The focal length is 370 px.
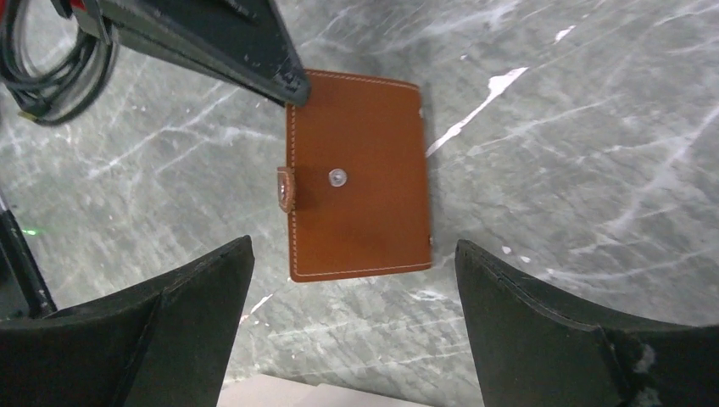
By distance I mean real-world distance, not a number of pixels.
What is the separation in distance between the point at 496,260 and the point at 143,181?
29.9 cm

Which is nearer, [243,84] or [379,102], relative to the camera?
[243,84]

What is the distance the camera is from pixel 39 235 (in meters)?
0.365

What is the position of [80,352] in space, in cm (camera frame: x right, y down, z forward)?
(-4.8, 2.5, 6.1)

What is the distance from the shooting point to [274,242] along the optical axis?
0.258 meters

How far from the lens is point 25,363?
0.170 feet

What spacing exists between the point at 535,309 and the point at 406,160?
0.134 metres

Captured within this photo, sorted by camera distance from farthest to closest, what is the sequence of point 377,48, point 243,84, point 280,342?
point 280,342 > point 377,48 > point 243,84

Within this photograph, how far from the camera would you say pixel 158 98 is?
0.301 metres

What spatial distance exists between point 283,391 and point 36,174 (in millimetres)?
346

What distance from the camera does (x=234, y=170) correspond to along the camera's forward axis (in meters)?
0.271

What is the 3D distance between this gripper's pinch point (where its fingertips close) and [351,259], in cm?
3.9

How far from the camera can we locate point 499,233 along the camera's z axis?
202 millimetres

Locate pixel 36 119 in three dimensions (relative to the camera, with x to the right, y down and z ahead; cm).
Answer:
(-32.6, -8.1, 36.0)

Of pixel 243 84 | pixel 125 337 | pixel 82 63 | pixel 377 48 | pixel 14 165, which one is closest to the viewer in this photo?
pixel 125 337

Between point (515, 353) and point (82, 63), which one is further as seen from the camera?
point (82, 63)

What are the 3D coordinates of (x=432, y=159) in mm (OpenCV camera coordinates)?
(39, -25, 216)

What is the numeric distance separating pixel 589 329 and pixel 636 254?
15.1 centimetres

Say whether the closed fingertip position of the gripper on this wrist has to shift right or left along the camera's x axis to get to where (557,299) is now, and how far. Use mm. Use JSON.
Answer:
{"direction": "right", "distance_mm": 51}

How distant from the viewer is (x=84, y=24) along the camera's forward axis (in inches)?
5.80

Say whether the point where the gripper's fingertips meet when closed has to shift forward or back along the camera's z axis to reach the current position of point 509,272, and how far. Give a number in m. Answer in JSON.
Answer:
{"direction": "back", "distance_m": 0.043}

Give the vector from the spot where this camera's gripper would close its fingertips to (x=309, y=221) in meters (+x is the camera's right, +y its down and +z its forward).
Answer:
(-0.021, -0.009, 0.029)

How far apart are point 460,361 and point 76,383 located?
7.51 inches

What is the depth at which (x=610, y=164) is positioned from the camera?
0.183 meters

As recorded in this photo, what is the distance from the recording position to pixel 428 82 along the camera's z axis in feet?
0.712

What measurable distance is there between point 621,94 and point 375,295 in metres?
0.172

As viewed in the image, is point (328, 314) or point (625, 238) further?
point (328, 314)
